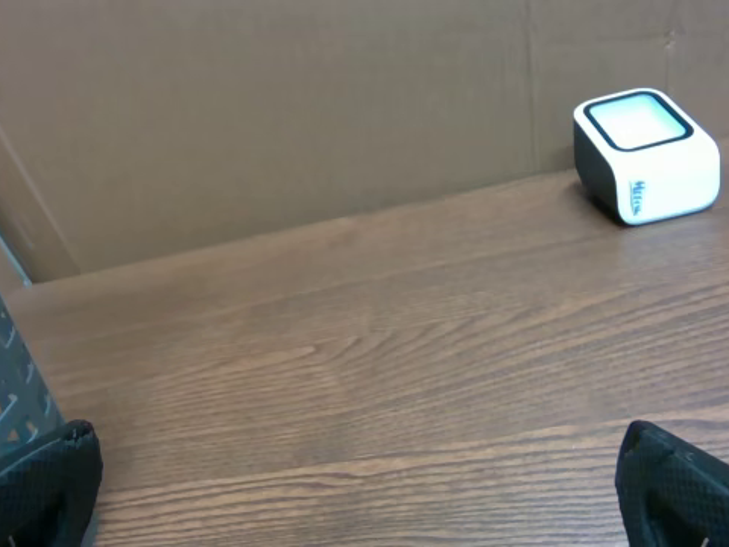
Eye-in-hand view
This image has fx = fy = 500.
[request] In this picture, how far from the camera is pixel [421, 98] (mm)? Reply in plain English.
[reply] Pixel [421, 98] is at a depth of 575 mm.
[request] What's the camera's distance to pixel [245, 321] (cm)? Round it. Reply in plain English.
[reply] The range from the camera to pixel [245, 321] is 47 cm.
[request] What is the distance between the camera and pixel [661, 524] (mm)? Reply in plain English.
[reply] The distance from the camera to pixel [661, 524] is 78 mm.
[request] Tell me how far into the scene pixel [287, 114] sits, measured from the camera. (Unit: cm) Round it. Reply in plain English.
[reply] The range from the camera to pixel [287, 114] is 59 cm.
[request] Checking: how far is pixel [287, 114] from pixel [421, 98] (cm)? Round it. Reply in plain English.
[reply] A string stretched from pixel [287, 114] to pixel [421, 98] would measure 16 cm.
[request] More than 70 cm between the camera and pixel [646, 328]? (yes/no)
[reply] No.
